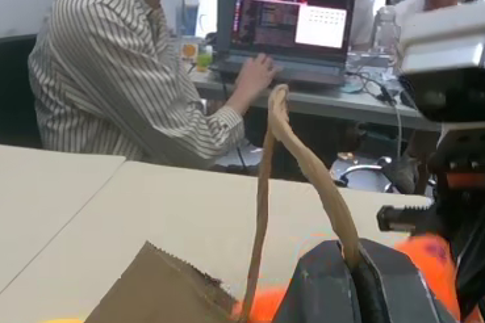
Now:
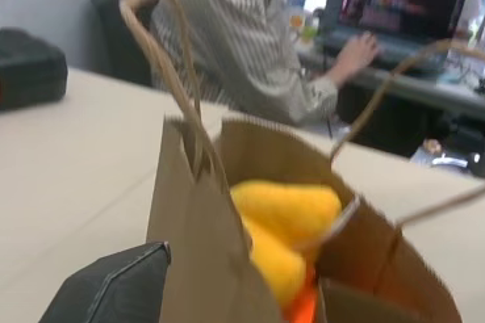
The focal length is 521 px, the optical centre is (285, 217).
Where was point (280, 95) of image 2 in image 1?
[184, 134]
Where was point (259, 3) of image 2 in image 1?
[148, 41]
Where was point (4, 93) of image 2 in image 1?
out of view
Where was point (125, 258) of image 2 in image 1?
on the gripper
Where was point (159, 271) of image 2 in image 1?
on the gripper
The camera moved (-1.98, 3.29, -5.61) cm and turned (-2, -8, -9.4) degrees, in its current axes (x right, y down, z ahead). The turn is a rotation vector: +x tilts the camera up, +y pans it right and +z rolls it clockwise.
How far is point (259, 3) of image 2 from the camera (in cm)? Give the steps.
Same point in image 1: (148, 41)
Lens distortion: small
Without the rotation = (148, 41) rotated by (2, 8, 9.4) degrees = (253, 11)
Disparity in y = 11 - 3 = 8 px, too small to triangulate
Estimated depth ≈ 101.1 cm
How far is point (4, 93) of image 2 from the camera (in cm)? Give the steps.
Same point in image 1: out of view, so can't triangulate
Estimated depth ≈ 70.1 cm
